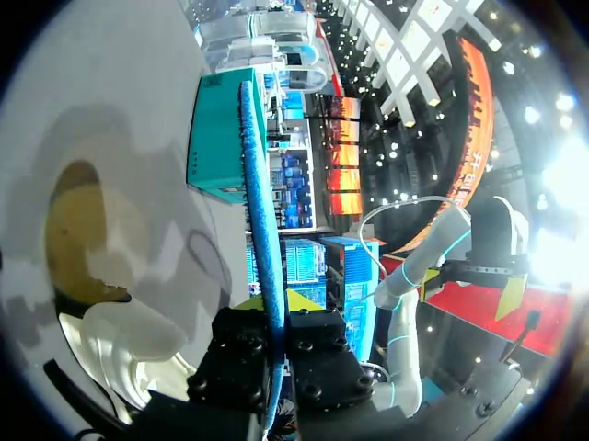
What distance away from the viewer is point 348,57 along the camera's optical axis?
215.51 inches

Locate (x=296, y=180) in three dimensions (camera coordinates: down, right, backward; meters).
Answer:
(-1.363, 0.288, -6.641)

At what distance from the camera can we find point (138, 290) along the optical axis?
0.621 feet

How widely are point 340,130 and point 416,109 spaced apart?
3128 mm

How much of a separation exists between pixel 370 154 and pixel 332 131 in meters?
1.62

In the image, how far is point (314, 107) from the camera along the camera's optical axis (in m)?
6.53

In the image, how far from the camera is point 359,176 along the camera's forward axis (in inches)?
258.49

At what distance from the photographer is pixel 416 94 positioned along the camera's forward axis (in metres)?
3.67

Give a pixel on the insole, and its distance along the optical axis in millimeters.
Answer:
[262,229], 64 millimeters

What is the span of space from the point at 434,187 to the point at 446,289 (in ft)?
8.20

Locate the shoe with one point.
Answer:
(119, 322)

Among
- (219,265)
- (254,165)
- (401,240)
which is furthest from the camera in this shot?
(401,240)

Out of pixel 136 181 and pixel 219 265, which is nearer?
pixel 136 181

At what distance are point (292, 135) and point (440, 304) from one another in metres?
6.82

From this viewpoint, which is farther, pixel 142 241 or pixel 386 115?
pixel 386 115

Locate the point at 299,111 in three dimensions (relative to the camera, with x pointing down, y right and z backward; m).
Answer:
(-4.021, 0.412, -6.431)

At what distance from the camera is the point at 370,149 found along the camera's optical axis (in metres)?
6.33

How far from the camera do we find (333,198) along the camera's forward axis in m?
6.62

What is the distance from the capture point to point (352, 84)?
6.17 m
